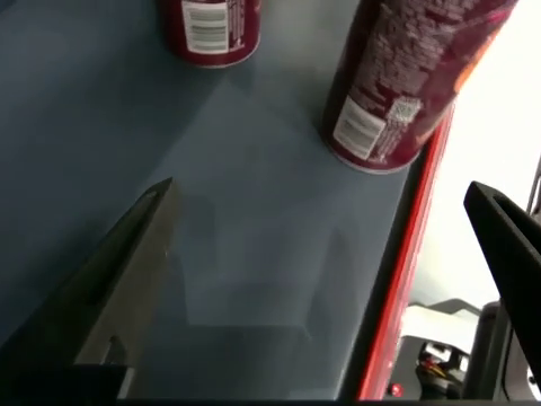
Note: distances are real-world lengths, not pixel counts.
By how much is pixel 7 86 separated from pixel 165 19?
0.104 m

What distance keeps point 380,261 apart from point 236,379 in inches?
3.63

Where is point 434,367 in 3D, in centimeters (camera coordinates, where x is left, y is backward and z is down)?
(-41.2, -89.0, 41.2)

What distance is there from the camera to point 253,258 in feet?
0.628

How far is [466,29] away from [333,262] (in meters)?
0.119

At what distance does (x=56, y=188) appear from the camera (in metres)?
0.205

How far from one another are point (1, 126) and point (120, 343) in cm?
19.6

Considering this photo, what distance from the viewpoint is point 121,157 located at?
216 millimetres

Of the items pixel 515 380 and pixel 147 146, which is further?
pixel 515 380

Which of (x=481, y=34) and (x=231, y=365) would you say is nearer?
(x=481, y=34)

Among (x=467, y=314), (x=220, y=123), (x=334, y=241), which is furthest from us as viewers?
(x=467, y=314)

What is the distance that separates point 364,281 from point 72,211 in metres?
0.156

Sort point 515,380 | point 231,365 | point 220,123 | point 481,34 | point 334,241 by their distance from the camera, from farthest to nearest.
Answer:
point 515,380, point 220,123, point 334,241, point 231,365, point 481,34

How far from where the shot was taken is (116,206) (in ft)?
0.661

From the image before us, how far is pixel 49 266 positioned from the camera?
0.609ft

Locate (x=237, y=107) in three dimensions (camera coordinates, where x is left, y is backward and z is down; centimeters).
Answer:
(2.1, -23.7, -6.0)

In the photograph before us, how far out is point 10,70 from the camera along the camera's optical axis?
0.242m

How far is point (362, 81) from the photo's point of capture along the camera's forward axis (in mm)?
176

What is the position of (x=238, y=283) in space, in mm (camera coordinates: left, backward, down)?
(16, -185, 40)

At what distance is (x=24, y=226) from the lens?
194mm

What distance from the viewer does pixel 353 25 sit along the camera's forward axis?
0.557 feet

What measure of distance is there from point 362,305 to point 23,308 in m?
0.159

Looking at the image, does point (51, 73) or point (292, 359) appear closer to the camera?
point (292, 359)
